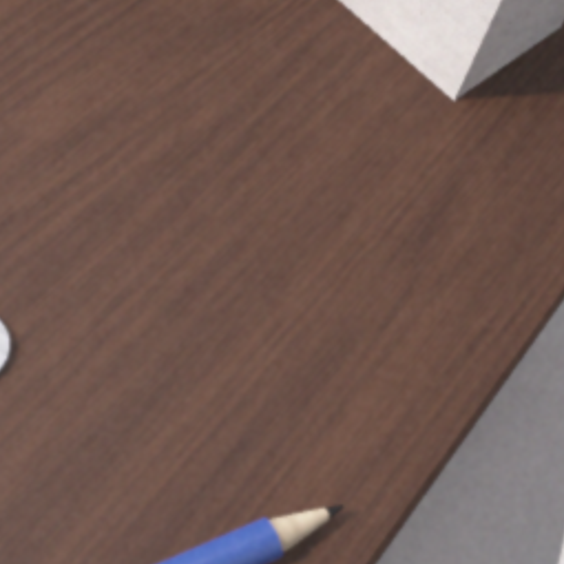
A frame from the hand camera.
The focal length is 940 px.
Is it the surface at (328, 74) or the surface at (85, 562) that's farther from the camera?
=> the surface at (328, 74)
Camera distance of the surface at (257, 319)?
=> approx. 22.9 cm
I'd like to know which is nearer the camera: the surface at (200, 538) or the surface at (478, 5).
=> the surface at (200, 538)
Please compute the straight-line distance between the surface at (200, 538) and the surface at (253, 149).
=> approx. 10.9 cm
